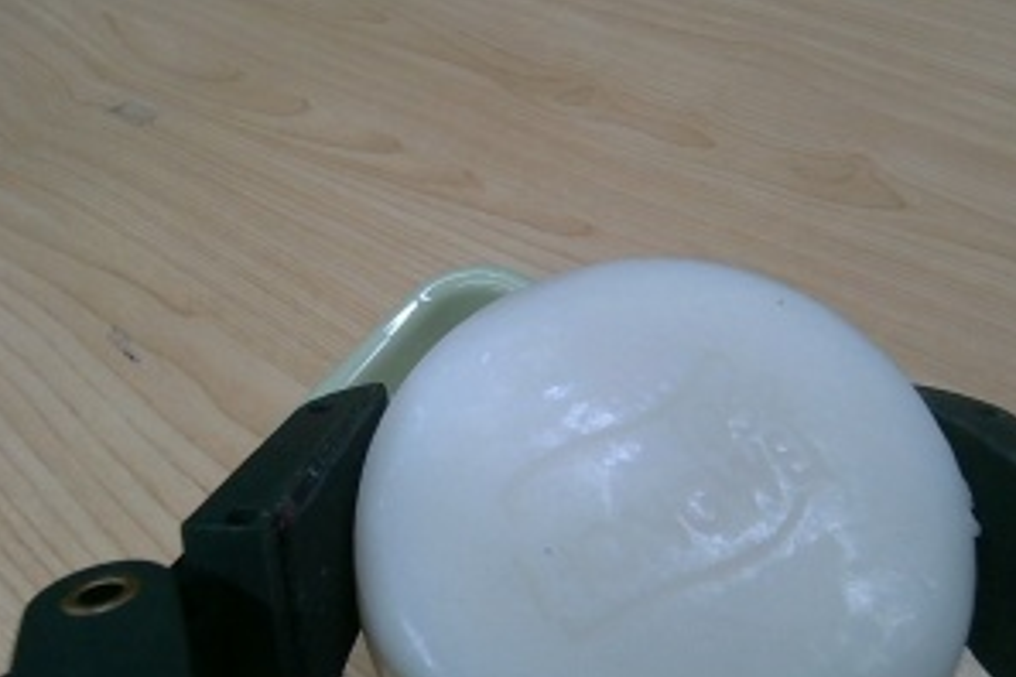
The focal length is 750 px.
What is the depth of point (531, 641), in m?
0.065
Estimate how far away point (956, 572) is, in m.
0.069
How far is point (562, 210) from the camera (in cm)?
24.6
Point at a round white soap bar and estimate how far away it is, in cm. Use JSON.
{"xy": [665, 528], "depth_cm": 6.8}
